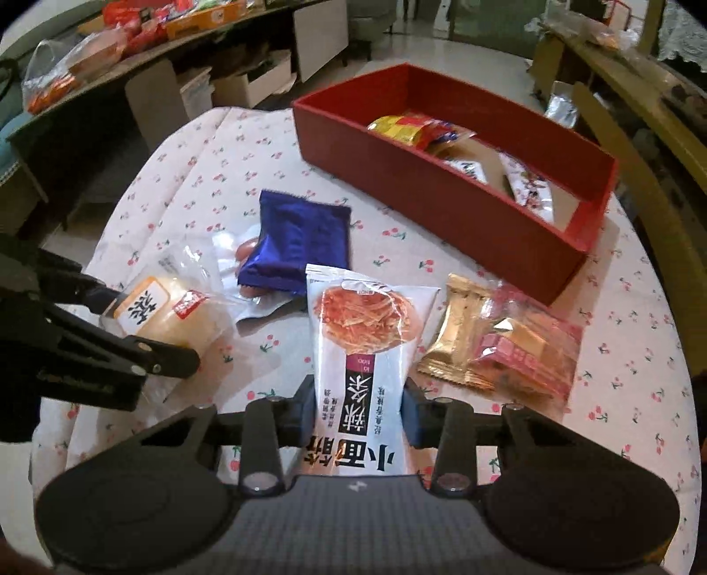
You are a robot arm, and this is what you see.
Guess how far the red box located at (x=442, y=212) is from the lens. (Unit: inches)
9.5 in
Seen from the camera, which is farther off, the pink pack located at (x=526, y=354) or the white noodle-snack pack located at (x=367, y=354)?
The pink pack
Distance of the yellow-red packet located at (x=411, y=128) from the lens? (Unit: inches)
10.2 in
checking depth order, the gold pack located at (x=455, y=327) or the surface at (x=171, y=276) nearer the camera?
The surface at (x=171, y=276)
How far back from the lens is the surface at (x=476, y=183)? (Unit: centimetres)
20.0 cm
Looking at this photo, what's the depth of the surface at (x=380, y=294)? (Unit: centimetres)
14.4 cm
